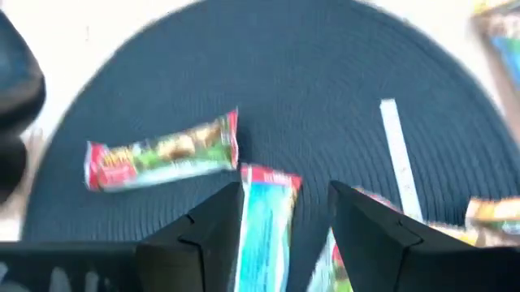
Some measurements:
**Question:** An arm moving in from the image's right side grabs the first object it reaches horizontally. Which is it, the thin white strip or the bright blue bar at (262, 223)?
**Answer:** the thin white strip

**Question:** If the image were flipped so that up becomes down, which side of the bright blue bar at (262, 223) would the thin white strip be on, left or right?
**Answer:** right

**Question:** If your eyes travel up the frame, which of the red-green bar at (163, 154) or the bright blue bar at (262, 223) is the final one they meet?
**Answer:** the red-green bar

